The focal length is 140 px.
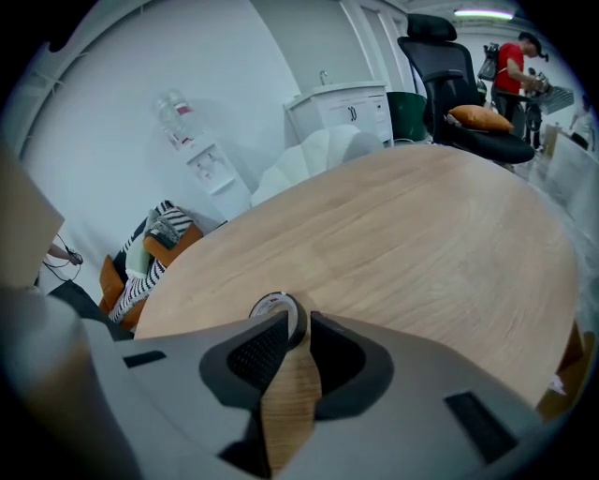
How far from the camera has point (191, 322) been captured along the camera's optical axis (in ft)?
0.55

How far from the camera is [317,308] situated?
12.5 cm

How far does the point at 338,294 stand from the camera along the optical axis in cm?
12.6

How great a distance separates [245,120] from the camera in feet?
3.14

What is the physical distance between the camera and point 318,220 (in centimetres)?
20.8

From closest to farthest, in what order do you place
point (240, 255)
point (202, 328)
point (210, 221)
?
point (202, 328) < point (240, 255) < point (210, 221)

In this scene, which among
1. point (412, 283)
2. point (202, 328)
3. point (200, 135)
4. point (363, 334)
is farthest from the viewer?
point (200, 135)

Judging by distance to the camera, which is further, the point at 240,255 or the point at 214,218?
the point at 214,218

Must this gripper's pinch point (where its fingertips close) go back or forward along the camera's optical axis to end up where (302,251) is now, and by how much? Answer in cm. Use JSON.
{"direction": "forward", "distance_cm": 7.3}

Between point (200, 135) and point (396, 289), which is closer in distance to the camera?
point (396, 289)

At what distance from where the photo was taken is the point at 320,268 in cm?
15.3

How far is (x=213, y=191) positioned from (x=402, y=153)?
1.11 meters

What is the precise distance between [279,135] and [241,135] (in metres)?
0.36

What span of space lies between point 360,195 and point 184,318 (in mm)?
351

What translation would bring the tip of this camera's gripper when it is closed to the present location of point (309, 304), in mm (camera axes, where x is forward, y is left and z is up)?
(24, -16, -5)

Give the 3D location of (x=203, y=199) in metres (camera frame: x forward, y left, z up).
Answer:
(1.139, 0.896, 0.420)

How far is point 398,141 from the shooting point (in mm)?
1401

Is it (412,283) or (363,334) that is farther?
(412,283)

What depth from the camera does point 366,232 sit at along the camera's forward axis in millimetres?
161

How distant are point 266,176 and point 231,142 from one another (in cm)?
52.1

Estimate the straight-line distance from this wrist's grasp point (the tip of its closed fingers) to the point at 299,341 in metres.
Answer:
0.03

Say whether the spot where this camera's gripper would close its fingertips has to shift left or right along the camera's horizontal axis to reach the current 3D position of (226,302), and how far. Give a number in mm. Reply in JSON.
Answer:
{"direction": "left", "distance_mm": 90}

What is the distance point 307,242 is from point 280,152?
140.7cm

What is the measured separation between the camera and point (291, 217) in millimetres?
242

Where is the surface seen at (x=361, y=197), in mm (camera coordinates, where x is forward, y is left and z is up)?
(208, -99, 74)

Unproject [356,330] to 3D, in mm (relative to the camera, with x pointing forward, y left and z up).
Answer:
(80, -36, -56)

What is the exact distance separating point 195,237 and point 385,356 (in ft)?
4.56
